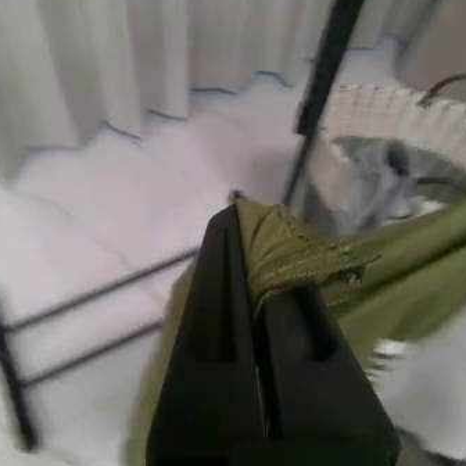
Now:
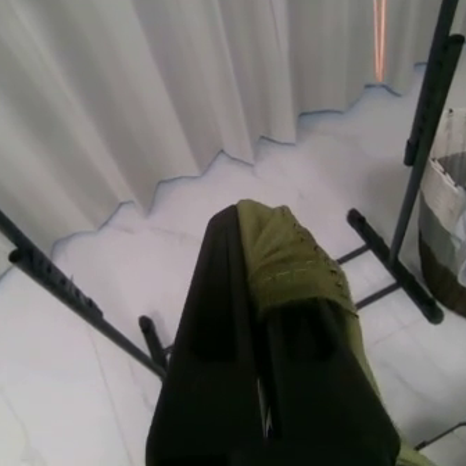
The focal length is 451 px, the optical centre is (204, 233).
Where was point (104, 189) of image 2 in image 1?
out of view
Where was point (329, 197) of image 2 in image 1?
[214, 177]
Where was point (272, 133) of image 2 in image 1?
[163, 108]
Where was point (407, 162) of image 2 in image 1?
[295, 130]
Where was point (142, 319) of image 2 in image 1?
out of view
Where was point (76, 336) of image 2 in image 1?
out of view
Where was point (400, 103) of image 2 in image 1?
[288, 93]
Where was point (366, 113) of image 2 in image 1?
[258, 99]
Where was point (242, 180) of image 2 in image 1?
[126, 154]
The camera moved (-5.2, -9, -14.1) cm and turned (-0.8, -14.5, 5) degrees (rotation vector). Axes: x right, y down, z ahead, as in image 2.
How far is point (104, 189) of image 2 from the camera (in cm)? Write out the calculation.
Match in image 1: out of view, so can't triangulate
Depth by eye ≈ 149.8 cm
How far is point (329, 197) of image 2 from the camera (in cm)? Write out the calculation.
Match in image 1: (214, 177)
Lens distortion: small
Without the rotation = (214, 177) rotated by (0.8, 14.5, -5) degrees = (326, 163)
Parallax in y = 163 - 197 = -34 px
Pixels from centre = 163 - 233 = -70 px
Depth = (focal length · move down - pixels from centre · move ahead) / parallax = (451 · (-9) - (-70) · (-14.1)) / (-34) = (-4059 - 987) / (-34) = -5046 / (-34) = 148.4 cm
